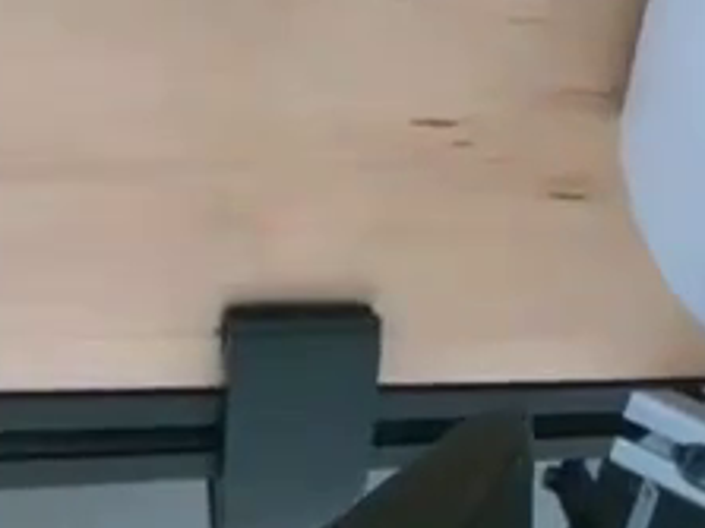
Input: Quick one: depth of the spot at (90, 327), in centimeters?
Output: Close to 18 cm.
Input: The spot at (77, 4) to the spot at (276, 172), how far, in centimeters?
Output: ~4 cm
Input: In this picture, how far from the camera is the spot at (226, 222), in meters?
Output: 0.17 m or so.
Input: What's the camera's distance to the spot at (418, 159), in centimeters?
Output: I'd say 17 cm.
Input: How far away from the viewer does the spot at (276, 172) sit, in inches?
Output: Maybe 7 in.
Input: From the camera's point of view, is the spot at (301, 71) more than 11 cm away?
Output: Yes
